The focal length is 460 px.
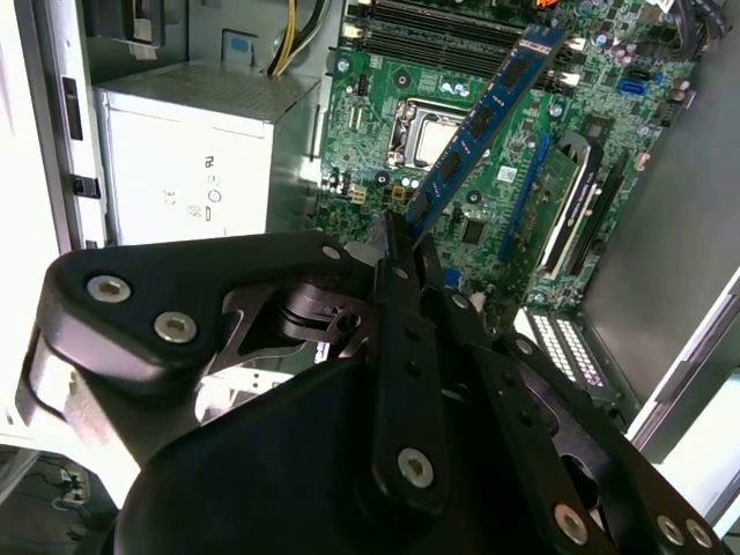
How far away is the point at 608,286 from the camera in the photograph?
0.37 metres

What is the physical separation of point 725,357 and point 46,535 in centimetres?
284.8

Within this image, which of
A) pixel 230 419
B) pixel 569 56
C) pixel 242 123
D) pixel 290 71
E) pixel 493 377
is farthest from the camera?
pixel 290 71

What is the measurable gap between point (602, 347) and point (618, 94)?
19.1cm

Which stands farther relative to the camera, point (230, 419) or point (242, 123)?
point (242, 123)

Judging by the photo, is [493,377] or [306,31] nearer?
[493,377]

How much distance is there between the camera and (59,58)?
18.9 cm

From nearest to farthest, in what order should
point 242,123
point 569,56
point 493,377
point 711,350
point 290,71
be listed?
point 493,377 → point 242,123 → point 711,350 → point 569,56 → point 290,71

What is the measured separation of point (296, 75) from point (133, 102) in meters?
0.16

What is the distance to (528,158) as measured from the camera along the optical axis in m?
0.35

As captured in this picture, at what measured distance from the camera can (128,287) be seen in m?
0.07

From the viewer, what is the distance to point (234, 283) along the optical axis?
0.287 feet

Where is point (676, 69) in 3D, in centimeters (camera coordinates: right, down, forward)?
(21.1, -14.0, 30.9)

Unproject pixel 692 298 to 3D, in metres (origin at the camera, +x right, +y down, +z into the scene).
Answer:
(0.194, 0.015, 0.271)

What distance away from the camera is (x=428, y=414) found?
0.07 meters

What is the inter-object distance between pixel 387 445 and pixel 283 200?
225 mm

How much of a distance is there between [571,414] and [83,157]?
0.735 ft

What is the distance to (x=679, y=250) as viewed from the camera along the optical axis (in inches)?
11.47

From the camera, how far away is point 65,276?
7.0cm

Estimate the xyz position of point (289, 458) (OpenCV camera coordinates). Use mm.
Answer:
(-11, 26, 65)

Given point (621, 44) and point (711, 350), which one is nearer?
point (711, 350)

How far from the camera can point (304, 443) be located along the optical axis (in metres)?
0.07

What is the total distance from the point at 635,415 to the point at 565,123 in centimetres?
21.1
